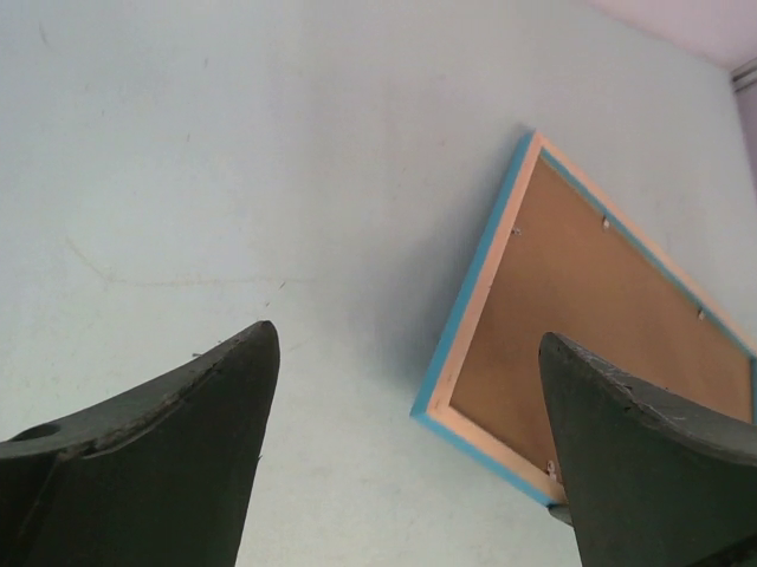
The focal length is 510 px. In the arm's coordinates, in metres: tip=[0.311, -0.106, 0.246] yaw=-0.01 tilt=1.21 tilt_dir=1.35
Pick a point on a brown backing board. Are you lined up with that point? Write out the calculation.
Brown backing board: at (580, 288)
Spot straight below the gripper: (241, 394)
Error right in the picture ≈ 0.313 m
Error up in the picture ≈ 0.110 m
Picture right, in the arm's axes = (cos(yaw), sin(yaw)) = (cos(-0.01), sin(-0.01)) = (1.000, -0.010)
Picture up, in the arm's axes = (-sin(yaw), cos(yaw)) = (0.010, 1.000)
Move = error right · picture right + error up · picture up = 0.313 · (1.000, -0.010) + 0.110 · (0.010, 1.000) = (0.314, 0.107) m
Target = tip + move = (0.311, -0.106) + (0.314, 0.107) = (0.625, 0.001) m
Distance to move = √(0.314² + 0.107²) = 0.332 m
Lined up (within 0.02 m)? 0.332 ≥ 0.02, so no
